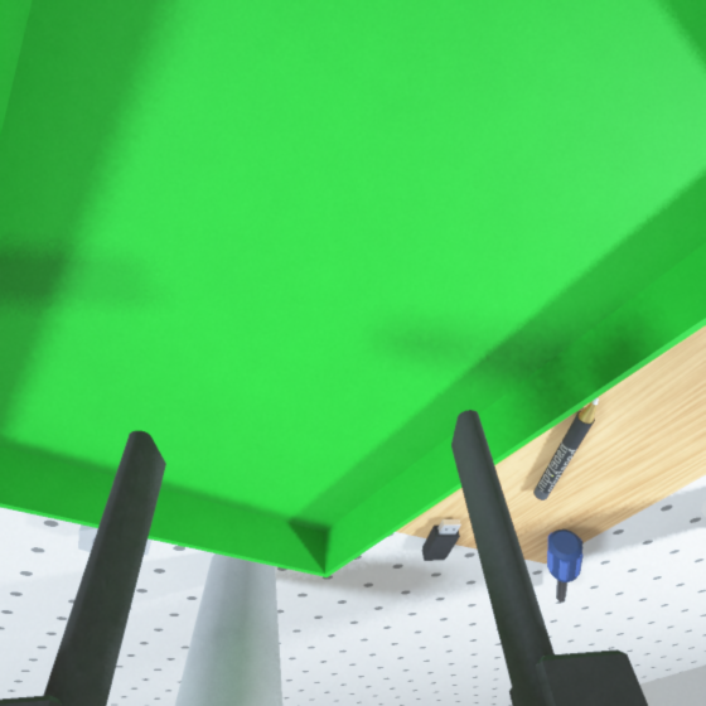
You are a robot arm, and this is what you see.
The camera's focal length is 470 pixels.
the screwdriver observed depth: 329 mm.
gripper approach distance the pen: 57 mm.
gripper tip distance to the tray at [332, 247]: 72 mm.
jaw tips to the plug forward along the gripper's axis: 52 mm.
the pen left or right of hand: Right.
